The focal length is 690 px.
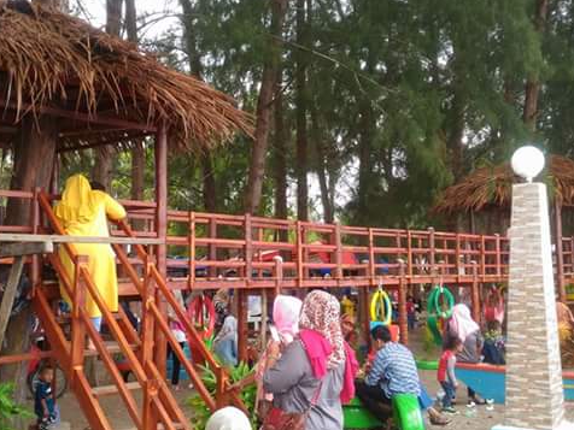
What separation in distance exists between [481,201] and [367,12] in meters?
5.78

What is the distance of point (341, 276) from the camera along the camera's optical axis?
11.2 m

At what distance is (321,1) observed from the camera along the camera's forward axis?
1439 cm

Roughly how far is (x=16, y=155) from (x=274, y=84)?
7002mm

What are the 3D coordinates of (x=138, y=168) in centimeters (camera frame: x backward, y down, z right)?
(-1201, -83, -263)

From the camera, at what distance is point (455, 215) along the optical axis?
17.9 m

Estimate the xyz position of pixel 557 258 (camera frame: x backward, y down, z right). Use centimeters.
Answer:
(-1617, 100, 627)

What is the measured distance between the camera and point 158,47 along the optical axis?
1179 centimetres

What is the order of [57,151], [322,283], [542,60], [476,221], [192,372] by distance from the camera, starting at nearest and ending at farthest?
[192,372], [57,151], [322,283], [542,60], [476,221]

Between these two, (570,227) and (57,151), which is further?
(570,227)

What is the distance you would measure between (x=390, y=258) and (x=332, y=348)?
12.6 m

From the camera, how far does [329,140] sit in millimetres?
17457

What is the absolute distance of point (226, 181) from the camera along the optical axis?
643 inches

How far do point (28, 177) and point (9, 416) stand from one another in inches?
102

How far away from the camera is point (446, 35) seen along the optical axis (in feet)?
44.6

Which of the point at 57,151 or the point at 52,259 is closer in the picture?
the point at 52,259

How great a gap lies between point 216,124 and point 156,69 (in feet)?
2.76

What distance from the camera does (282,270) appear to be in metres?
10.1

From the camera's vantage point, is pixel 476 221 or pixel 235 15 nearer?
pixel 235 15

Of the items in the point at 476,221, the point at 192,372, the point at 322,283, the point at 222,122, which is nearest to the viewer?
the point at 192,372

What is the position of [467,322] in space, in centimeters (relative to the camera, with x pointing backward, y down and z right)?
(-960, 148, 248)

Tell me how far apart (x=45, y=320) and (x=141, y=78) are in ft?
7.14

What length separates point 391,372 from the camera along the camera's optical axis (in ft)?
22.9
